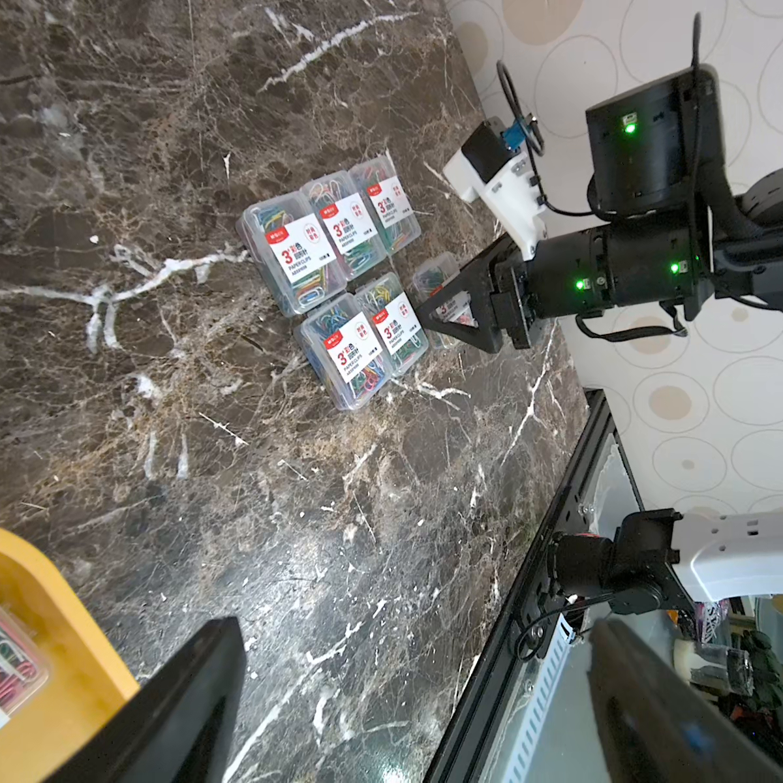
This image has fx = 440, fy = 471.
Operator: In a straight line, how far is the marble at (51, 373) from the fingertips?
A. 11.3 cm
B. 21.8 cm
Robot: B.
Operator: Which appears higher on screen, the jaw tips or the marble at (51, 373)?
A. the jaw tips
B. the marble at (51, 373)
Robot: B.
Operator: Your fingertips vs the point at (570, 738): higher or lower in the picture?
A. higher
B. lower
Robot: A.
